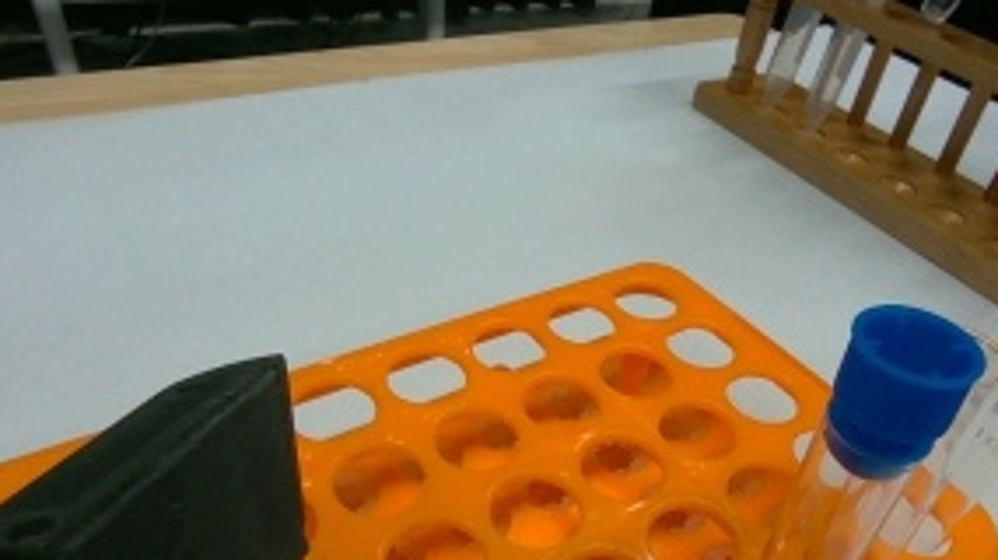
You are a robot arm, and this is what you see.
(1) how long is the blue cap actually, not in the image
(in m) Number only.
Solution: 0.023
